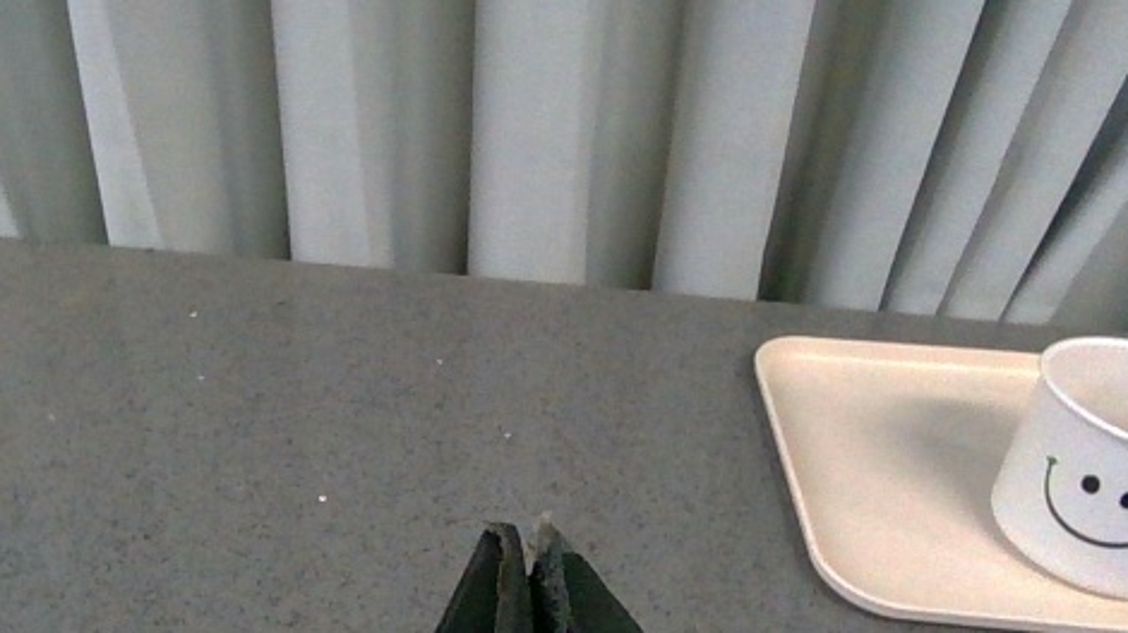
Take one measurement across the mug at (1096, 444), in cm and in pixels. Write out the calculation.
Actual size ≈ 11.9 cm
Edge pixels: (1096, 339), (1096, 593)
Size in the image = 593 - 339 = 254 px
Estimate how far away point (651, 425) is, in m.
0.531
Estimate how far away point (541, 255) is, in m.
0.667
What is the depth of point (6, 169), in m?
0.683
